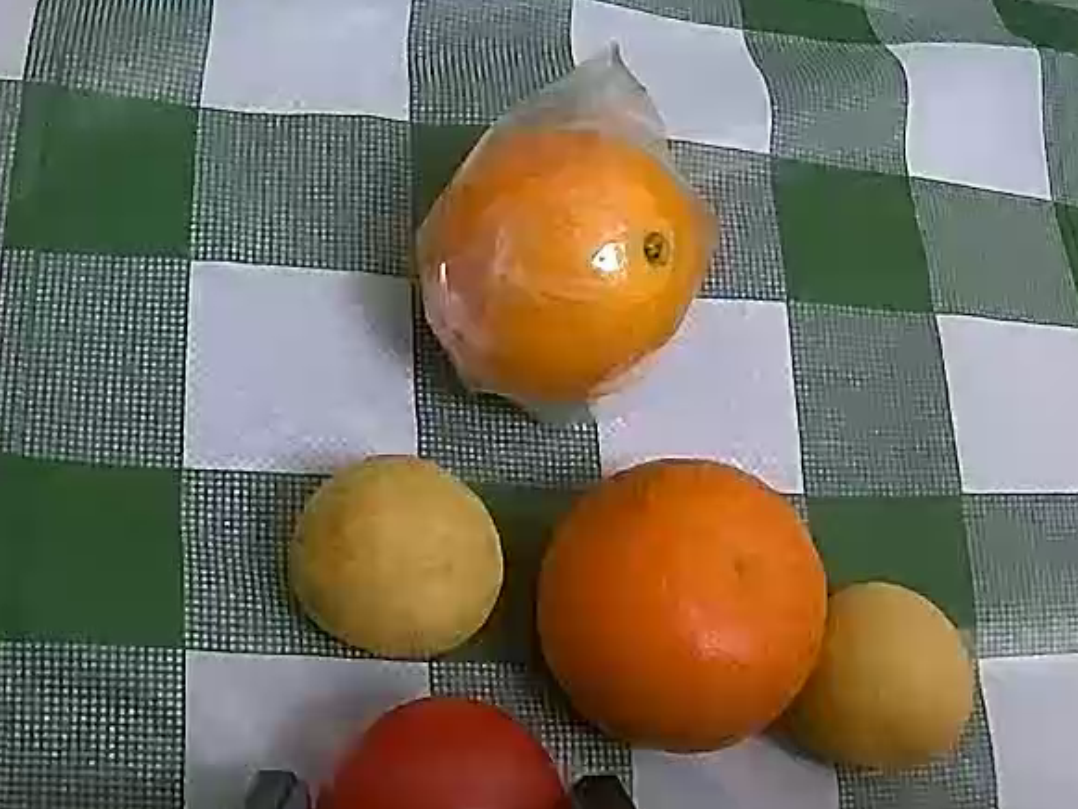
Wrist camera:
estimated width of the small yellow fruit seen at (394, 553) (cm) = 2.7
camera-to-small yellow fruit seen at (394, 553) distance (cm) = 17.0
